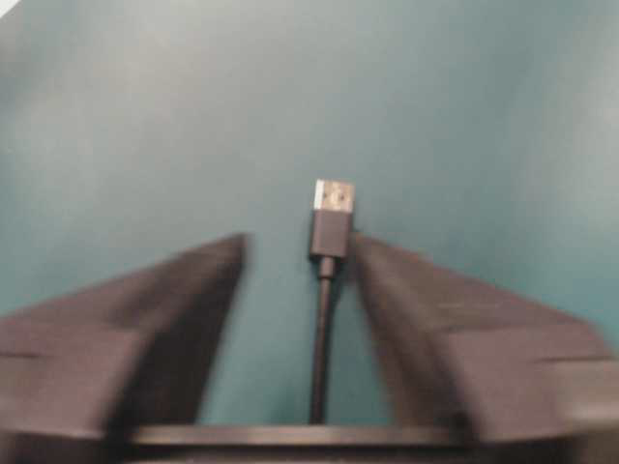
Along the optical axis, the surface at (191, 14) is offset behind the surface at (245, 353) by 58 mm.
The real-world distance between the surface at (125, 121) and the surface at (295, 314) is approximately 96 mm.
Along the camera's viewing axis, the surface at (178, 52) is 239 mm out.
Relative to the camera, the surface at (48, 202) sits at a depth of 214 mm.
